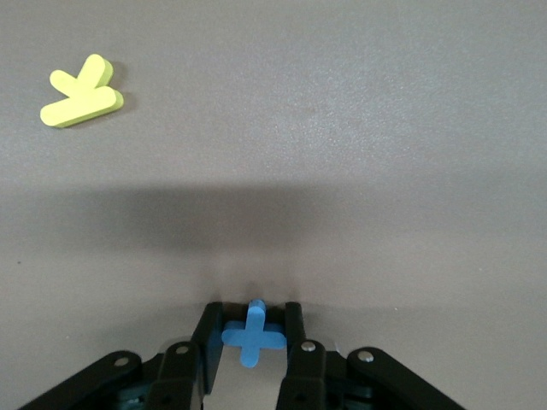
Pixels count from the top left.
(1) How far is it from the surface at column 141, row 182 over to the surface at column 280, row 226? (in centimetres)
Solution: 6.5 cm
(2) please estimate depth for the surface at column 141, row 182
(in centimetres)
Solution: 14.7 cm
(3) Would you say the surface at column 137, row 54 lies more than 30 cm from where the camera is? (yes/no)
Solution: no
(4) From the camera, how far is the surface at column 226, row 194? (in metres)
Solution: 0.148 m
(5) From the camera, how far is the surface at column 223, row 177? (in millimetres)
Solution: 147 mm
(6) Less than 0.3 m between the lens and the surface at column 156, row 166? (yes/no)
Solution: yes
